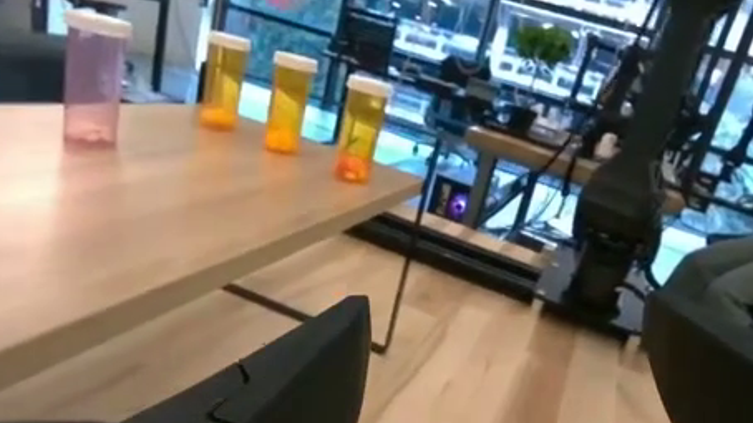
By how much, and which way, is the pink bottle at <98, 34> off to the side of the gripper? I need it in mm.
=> 176mm to the left
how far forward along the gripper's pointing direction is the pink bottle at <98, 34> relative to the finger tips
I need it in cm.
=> about 16cm
